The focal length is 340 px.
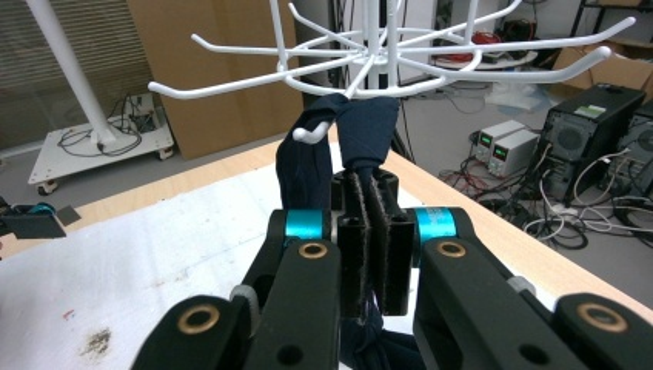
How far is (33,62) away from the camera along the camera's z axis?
6.081 ft

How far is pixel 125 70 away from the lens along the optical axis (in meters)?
2.03

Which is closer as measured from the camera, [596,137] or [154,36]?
[596,137]

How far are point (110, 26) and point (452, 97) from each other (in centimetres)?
219.2

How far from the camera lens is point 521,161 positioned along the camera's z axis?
1.50 m

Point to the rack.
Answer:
(368, 53)

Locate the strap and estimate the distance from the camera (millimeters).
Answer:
[365, 128], 111 millimeters

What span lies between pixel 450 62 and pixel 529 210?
1.65 metres

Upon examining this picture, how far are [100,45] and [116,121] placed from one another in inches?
17.13

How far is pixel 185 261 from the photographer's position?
0.34 metres

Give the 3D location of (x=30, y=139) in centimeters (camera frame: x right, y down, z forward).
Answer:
(-180.3, -27.4, 202.3)

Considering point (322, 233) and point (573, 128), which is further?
point (573, 128)

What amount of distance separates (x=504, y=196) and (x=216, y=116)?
1.49 metres

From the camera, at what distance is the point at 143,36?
149.3 centimetres

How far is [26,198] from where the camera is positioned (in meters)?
1.66

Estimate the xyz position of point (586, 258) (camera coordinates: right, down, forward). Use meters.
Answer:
(0.877, 0.249, 1.121)

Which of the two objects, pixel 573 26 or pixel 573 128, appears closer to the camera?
pixel 573 128

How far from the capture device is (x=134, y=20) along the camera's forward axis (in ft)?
4.75

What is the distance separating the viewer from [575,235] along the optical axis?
3.937ft
